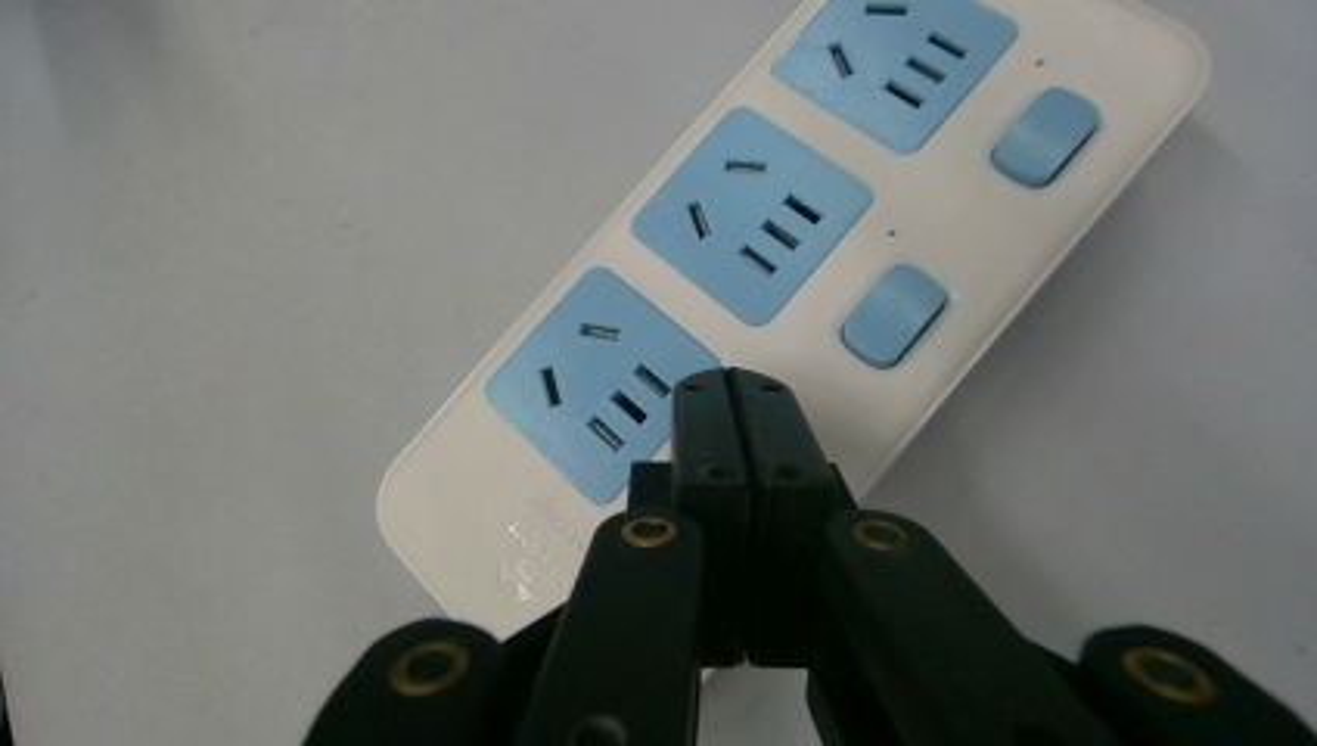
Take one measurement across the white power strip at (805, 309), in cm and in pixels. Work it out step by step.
Physical size ≈ 6.8 cm
Edges: (650, 171), (924, 415)
Size in pixels = √((924 − 650)² + (415 − 171)²) = 367 px
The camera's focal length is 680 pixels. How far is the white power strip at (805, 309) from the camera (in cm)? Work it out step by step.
Distance = focal length × physical size / size in pixels = 680 × 6.8 / 367 = 12.6 cm
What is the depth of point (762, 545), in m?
0.074
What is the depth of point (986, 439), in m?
0.135
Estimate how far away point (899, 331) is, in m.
0.113
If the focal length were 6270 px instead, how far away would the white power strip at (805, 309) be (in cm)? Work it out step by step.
Distance = focal length × physical size / size in pixels = 6270 × 6.8 / 367 = 116.2 cm
